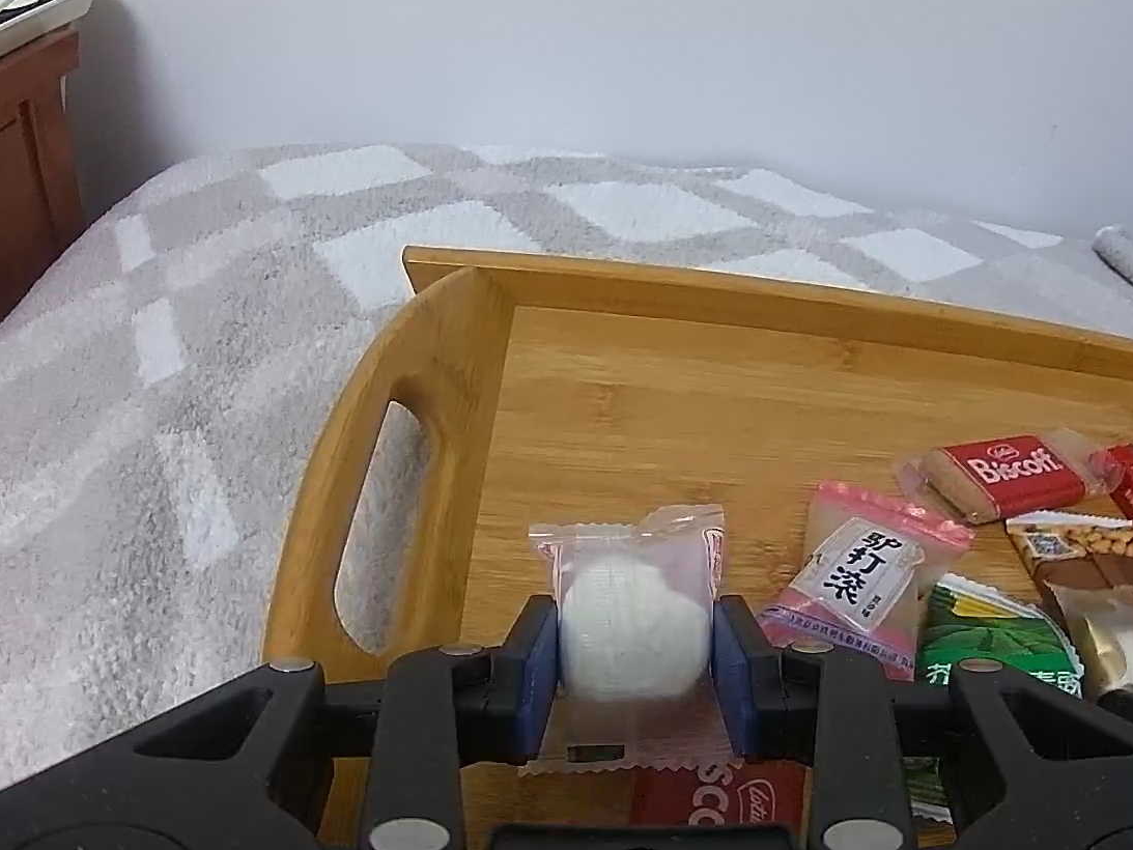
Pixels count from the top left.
Any idea how wide the round white sweet is? No need to be exact. -> 3 cm
So how far away from us is the round white sweet in this picture? No need to be exact. -> 13 cm
Let me know the depth of the soft grey-and-white checked blanket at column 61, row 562. No need to be exact. -> 18 cm
